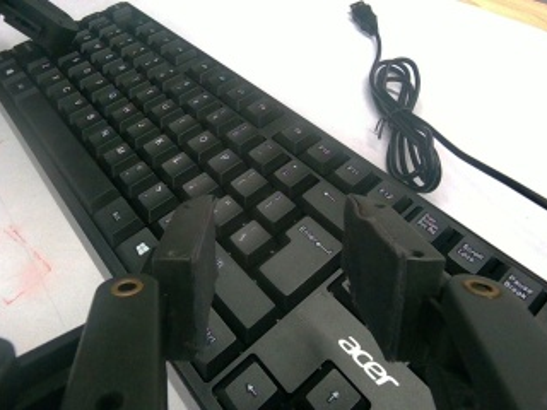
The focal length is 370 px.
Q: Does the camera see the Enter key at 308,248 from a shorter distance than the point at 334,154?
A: Yes.
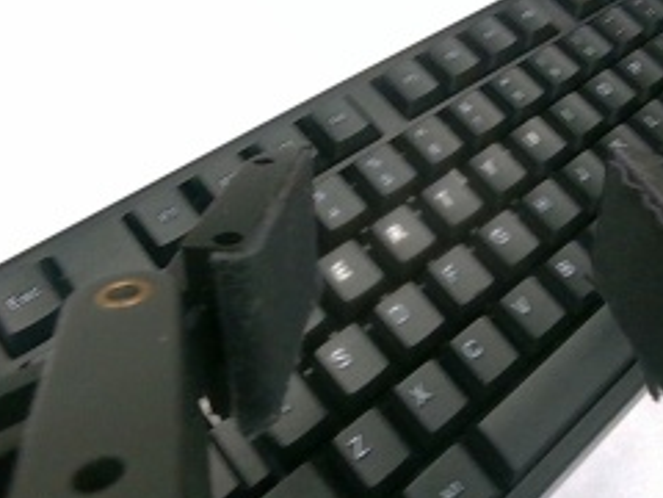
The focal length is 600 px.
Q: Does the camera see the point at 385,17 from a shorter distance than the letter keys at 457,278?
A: No.
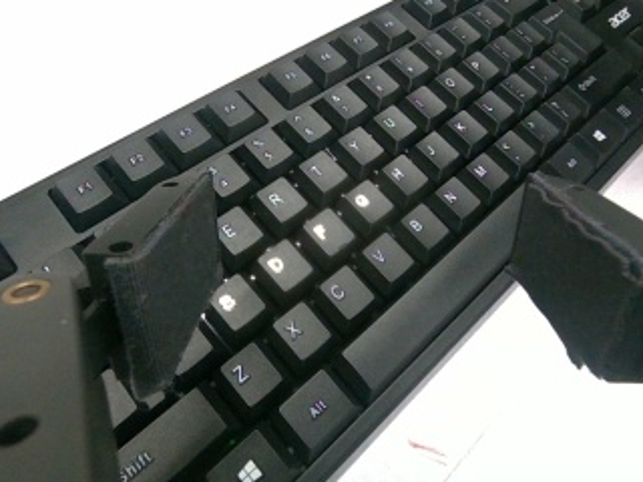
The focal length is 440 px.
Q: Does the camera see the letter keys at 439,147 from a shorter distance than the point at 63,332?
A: No.
